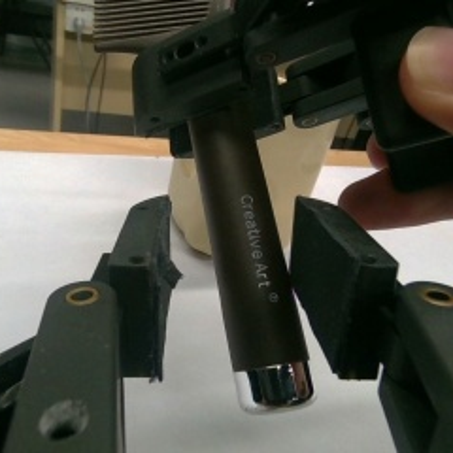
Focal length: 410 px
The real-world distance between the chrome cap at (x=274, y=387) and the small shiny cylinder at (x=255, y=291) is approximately 2.2 centimetres.
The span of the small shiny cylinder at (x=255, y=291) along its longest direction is 7.8 centimetres.
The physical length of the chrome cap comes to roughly 1.7 centimetres.
